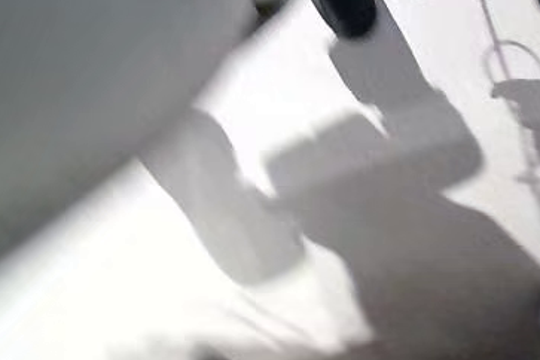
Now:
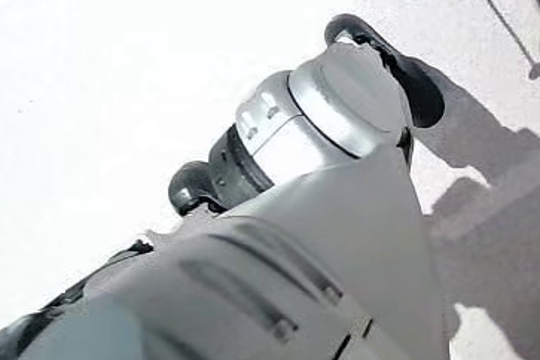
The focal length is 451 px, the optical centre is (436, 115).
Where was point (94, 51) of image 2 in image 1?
out of view
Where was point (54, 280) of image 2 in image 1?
out of view
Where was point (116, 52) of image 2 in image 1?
out of view
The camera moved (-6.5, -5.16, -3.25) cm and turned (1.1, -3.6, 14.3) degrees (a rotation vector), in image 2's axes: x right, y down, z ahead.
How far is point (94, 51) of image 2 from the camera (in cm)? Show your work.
Match in image 1: out of view, so can't triangulate
Estimated depth: about 57.2 cm
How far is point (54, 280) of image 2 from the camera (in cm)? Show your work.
Match in image 1: out of view, so can't triangulate
Estimated depth: about 61.0 cm
